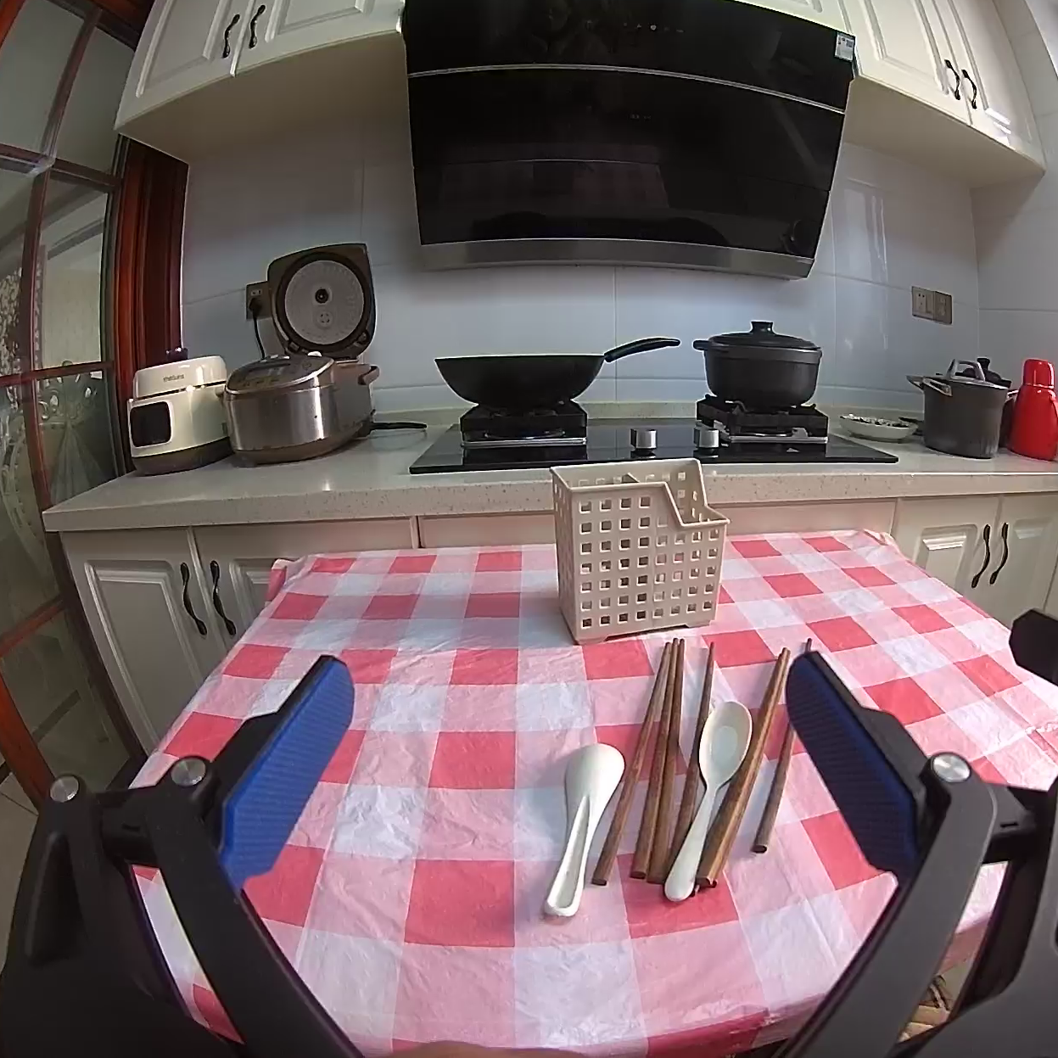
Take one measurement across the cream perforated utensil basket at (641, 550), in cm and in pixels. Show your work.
True size ≈ 16.1 cm
Edges: (637, 465), (647, 631)
Apparent size = √((647 − 637)² + (631 − 465)²) = 166 px
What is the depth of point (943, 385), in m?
0.844
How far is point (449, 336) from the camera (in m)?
1.169
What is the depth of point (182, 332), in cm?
109.0
